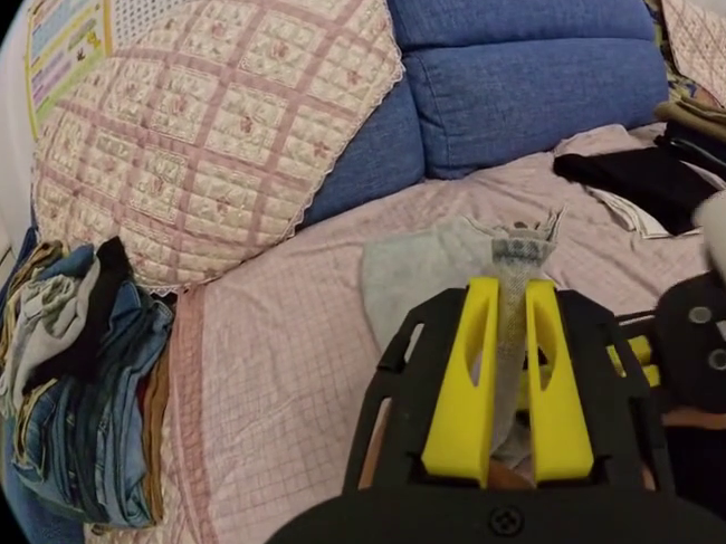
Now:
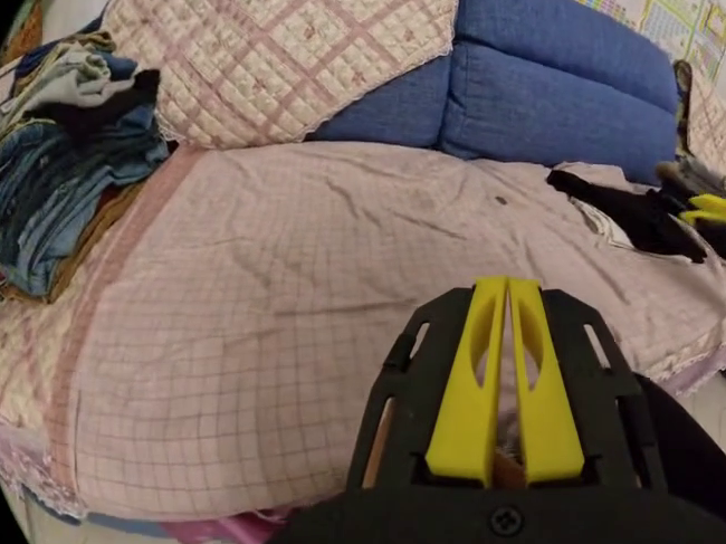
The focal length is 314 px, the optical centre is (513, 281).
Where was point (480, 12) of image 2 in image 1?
[418, 12]
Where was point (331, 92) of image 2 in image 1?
[299, 177]
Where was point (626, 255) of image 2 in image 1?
[664, 247]
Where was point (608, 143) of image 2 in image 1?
[600, 102]
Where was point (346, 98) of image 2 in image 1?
[318, 176]
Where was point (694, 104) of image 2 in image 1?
[670, 22]
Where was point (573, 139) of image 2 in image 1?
[565, 113]
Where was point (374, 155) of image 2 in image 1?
[373, 220]
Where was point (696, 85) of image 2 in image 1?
[666, 2]
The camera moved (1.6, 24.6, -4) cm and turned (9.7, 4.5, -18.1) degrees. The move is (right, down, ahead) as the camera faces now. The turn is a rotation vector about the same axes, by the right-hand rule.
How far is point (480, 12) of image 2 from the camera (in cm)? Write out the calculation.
Same point in image 1: (418, 12)
Lens distortion: too large to triangulate
Depth by eye ≈ 99.0 cm
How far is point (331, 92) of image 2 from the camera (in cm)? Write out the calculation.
Same point in image 1: (299, 177)
Lens distortion: too large to triangulate
Depth by eye ≈ 80.2 cm
